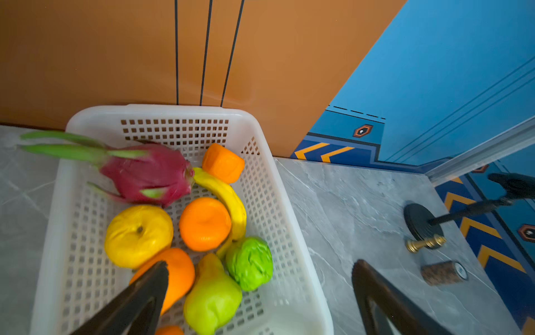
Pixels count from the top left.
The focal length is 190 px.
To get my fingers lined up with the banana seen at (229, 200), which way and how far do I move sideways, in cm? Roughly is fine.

6 cm left

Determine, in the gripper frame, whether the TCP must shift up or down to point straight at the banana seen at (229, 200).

down

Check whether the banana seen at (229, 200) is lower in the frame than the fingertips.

no

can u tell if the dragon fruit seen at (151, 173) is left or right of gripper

left

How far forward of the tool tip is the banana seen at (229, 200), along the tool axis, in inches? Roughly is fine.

around 8 in

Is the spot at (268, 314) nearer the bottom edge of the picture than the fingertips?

yes

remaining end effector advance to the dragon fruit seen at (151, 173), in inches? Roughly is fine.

around 6 in

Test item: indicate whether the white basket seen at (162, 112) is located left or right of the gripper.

left

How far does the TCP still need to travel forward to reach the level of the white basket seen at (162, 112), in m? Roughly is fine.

around 0.22 m

